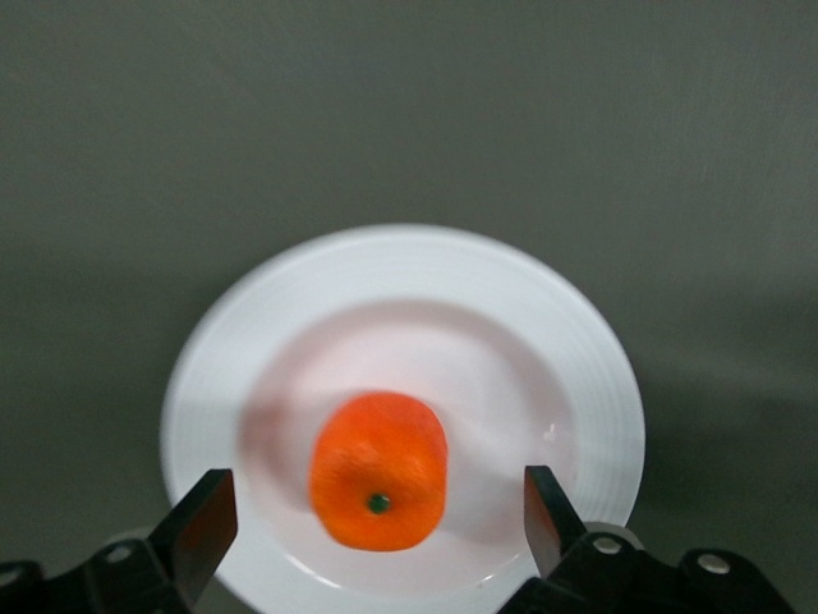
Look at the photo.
The small round bright-orange fruit at x=378, y=471 is the target. Which way does the shallow pale round plate at x=580, y=371 have to move in the image to reach it, right or left?

left

Would the gripper, opening to 3.2 centimeters, be wide enough for the small round bright-orange fruit at x=378, y=471? True or false?

false

The small round bright-orange fruit at x=378, y=471 doesn't move. Which direction in the frame, up or down, does the shallow pale round plate at x=580, y=371 have to travel to reach it?

down

